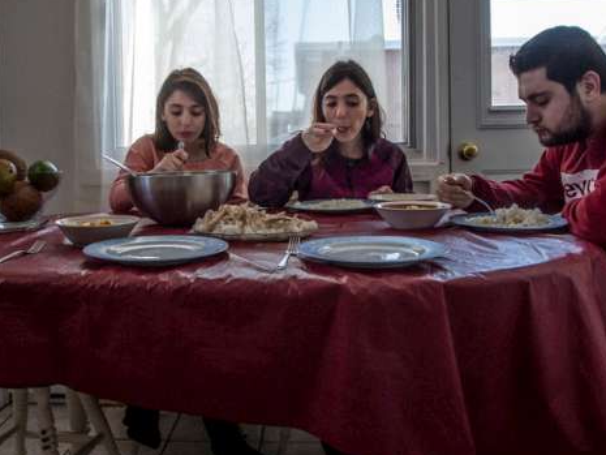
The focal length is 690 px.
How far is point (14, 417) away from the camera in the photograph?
1.81 meters

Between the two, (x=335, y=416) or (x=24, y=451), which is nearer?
(x=335, y=416)

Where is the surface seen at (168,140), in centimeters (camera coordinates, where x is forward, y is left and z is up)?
(237, 47, 31)

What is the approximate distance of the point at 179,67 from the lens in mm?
2746

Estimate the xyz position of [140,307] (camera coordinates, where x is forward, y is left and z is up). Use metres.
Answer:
(0.98, 0.24, -0.12)

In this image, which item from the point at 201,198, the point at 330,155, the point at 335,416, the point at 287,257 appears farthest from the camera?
the point at 330,155

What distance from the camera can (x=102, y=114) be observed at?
2779 mm

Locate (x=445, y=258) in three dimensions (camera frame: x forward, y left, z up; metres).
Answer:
(1.13, -0.22, -0.05)

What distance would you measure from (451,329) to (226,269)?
336 millimetres

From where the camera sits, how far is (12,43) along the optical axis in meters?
2.83

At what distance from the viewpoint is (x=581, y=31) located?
1582mm

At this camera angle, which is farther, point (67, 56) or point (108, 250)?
point (67, 56)

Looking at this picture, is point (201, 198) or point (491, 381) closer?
point (491, 381)

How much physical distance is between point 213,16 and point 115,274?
194 cm

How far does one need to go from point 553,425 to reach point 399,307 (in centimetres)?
31

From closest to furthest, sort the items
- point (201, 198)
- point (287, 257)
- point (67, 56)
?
point (287, 257) < point (201, 198) < point (67, 56)

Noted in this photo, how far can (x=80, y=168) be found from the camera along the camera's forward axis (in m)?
2.79

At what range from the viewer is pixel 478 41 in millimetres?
2895

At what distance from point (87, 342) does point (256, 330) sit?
0.85 ft

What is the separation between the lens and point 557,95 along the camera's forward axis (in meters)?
1.59

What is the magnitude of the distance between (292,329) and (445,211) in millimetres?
606

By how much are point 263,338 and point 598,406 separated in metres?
0.50

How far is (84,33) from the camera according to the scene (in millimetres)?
2758
